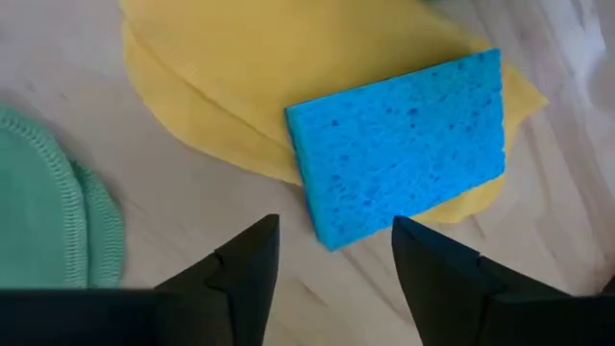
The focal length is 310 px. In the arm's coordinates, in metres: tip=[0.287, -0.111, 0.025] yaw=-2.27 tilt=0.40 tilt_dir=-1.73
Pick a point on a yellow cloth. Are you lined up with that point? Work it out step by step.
Yellow cloth: pixel (240, 66)
Spot straight below the gripper: (315, 211)
Gap right in the picture ≈ -0.028 m
Gap up in the picture ≈ 0.057 m
Picture right, in the arm's axes = (cos(yaw), sin(yaw)) = (cos(-2.27), sin(-2.27)) = (-0.644, -0.765)
Picture up, in the arm's axes = (-sin(yaw), cos(yaw)) = (0.765, -0.644)
Move = gap right × picture right + gap up × picture up = -0.028 × (-0.644, -0.765) + 0.057 × (0.765, -0.644) = (0.062, -0.015) m
Target = tip + move = (0.287, -0.111) + (0.062, -0.015) = (0.349, -0.126) m
Distance to move = √(0.062² + (-0.015)²) = 0.064 m
Lined up (within 0.02 m)? 0.064 ≥ 0.02, so no
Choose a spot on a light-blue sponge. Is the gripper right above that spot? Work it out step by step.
Light-blue sponge: pixel (404, 144)
Spot straight below the gripper: (315, 211)
Gap right in the picture ≈ 0.040 m
Gap up in the picture ≈ 0.027 m
Picture right, in the arm's axes = (cos(yaw), sin(yaw)) = (cos(-2.27), sin(-2.27)) = (-0.644, -0.765)
Picture up, in the arm's axes = (-sin(yaw), cos(yaw)) = (0.765, -0.644)
Move = gap right × picture right + gap up × picture up = 0.040 × (-0.644, -0.765) + 0.027 × (0.765, -0.644) = (-0.005, -0.048) m
Target = tip + move = (0.287, -0.111) + (-0.005, -0.048) = (0.282, -0.159) m
Distance to move = √((-0.005)² + (-0.048)²) = 0.048 m
Lined up (within 0.02 m)? 0.048 ≥ 0.02, so no
